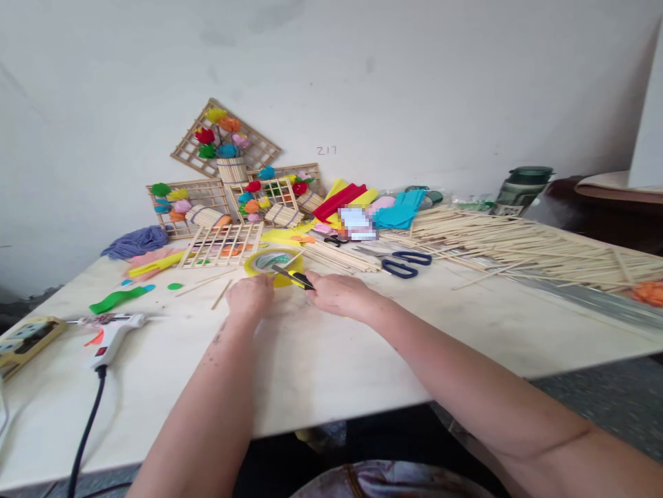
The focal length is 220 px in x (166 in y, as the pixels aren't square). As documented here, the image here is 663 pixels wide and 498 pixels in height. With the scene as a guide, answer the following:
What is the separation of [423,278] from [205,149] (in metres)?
0.66

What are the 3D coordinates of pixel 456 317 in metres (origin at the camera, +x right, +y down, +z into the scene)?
(0.185, 0.138, 0.359)

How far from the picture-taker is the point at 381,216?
0.66m

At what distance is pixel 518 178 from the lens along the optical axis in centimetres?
61.2

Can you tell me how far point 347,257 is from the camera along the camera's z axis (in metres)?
0.51

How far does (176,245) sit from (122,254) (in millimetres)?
135

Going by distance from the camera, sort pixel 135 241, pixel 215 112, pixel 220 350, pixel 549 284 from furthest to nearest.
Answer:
pixel 135 241, pixel 215 112, pixel 549 284, pixel 220 350

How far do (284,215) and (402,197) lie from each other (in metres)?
0.41

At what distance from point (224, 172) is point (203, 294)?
46.1 cm

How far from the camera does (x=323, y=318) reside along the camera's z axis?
0.35 meters

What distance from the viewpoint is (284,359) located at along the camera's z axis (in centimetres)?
28.2

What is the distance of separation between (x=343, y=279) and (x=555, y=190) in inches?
50.23

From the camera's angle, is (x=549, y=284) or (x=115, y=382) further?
(x=549, y=284)

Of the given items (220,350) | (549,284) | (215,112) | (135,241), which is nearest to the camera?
(220,350)

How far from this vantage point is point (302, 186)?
64.6 cm

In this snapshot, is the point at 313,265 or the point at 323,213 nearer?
the point at 313,265

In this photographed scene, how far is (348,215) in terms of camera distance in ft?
2.15

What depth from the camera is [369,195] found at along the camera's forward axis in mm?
735

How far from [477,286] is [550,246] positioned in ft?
0.77

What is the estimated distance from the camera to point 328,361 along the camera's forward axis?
0.927 feet

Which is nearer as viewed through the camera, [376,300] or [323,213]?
[376,300]

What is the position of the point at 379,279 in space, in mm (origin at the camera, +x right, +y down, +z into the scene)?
(91, 78, 441)

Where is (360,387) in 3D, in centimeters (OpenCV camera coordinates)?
(3.2, 20.9, 25.5)
